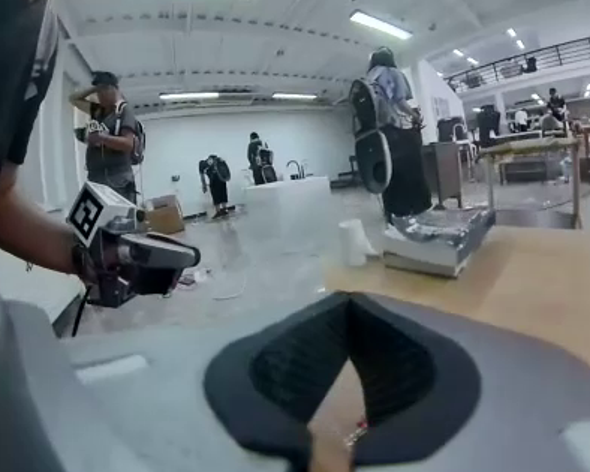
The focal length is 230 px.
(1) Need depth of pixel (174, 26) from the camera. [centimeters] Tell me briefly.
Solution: The camera sees pixel (174, 26) at a depth of 205.5cm.
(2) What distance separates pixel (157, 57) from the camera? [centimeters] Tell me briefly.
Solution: In camera coordinates, pixel (157, 57) has a depth of 283.8cm.
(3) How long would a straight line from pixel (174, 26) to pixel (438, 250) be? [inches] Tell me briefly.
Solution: A string stretched from pixel (174, 26) to pixel (438, 250) would measure 143.4in.
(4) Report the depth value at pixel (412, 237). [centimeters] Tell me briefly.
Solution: Pixel (412, 237) lies at roughly 41.5cm from the camera.
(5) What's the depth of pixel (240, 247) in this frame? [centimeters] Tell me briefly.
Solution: The camera sees pixel (240, 247) at a depth of 254.7cm.
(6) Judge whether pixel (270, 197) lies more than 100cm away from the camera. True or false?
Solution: true
